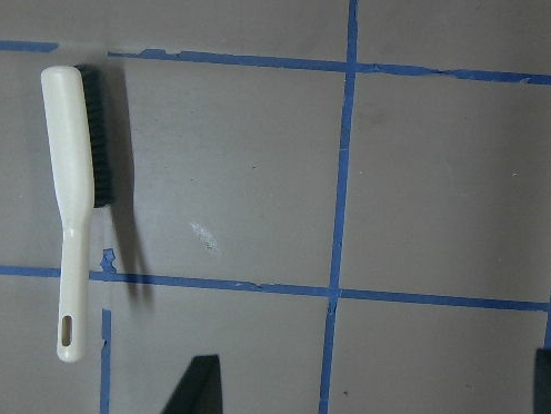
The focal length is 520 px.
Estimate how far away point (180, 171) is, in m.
0.542
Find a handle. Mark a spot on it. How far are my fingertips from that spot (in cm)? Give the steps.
Where the fingertips would meet: at (373, 364), depth ≈ 16.0 cm
Handle: at (74, 247), depth ≈ 49.4 cm
Forward = object depth - fingertip depth = 49.4 - 16.0 = 33.4 cm
Right of the fingertips ≈ -26.1 cm
Down from the fingertips ≈ 0.9 cm
Distance = √(forward² + right² + down²) = √(33.4² + (-26.1)² + 0.9²) = 42.4 cm
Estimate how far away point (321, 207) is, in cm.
54.5
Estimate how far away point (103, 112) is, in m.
0.535
